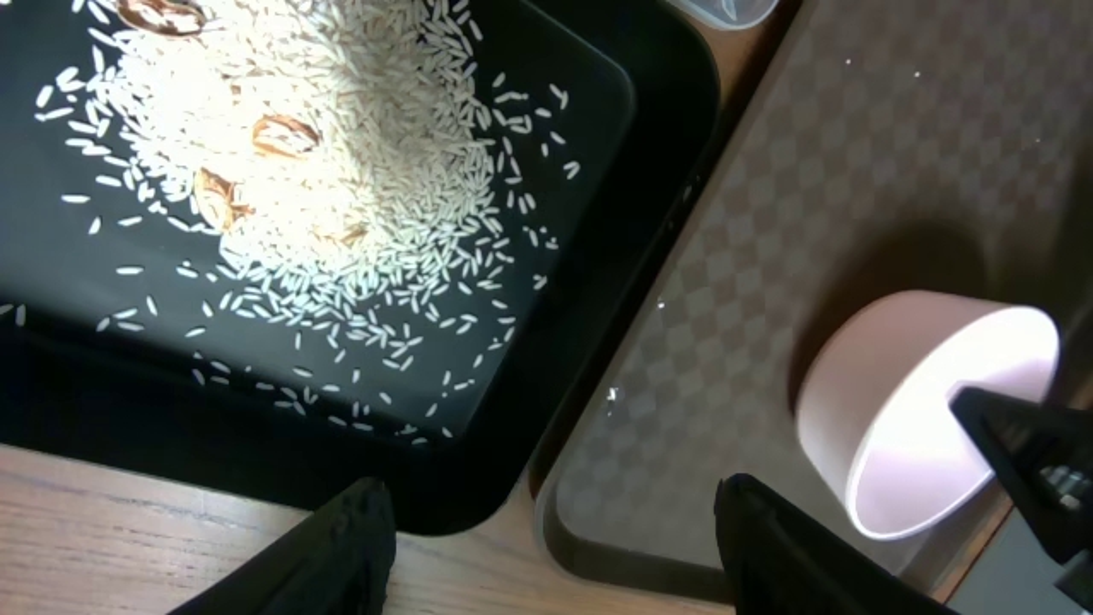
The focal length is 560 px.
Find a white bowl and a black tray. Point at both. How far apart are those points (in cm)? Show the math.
White bowl: pixel (928, 342), depth ≈ 23.5 cm
Black tray: pixel (108, 407), depth ≈ 17.0 cm
Offset across the image ≈ 29.8 cm
Depth offset = 23.5 - 17.0 = 6.5 cm
Distance = sqrt(offset across the image^2 + depth offset^2) = sqrt(29.8^2 + 6.5^2) = 30.5 cm
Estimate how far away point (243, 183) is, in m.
0.176
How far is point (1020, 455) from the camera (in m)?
0.256
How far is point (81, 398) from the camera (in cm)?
16.7
